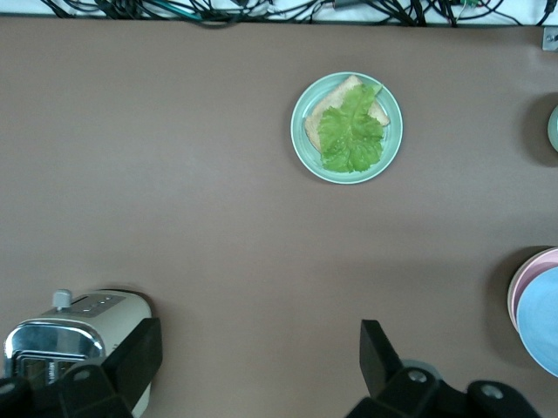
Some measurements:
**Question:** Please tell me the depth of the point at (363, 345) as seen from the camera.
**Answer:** 14.5 cm.

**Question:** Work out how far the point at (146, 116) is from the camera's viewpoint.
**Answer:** 63.9 cm.

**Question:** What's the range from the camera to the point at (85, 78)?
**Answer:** 64.1 cm.

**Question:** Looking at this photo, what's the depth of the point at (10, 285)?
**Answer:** 66.7 cm.

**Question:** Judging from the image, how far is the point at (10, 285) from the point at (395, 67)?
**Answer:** 85.6 cm.

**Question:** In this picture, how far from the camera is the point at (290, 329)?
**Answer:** 64.5 cm.

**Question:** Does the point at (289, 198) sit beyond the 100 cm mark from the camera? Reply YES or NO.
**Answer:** NO.

